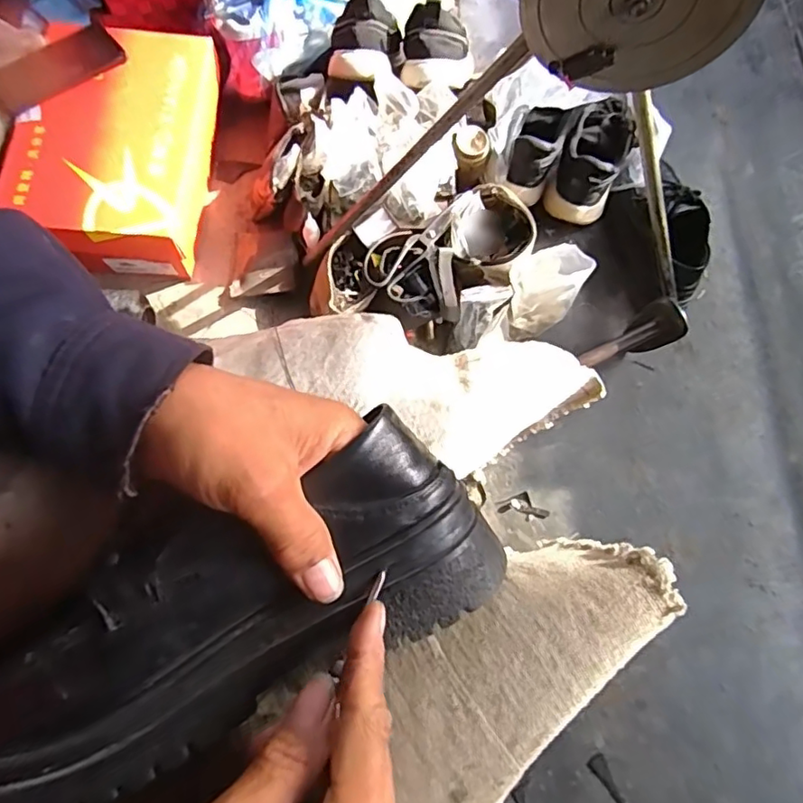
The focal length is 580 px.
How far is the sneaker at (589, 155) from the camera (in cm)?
80.5
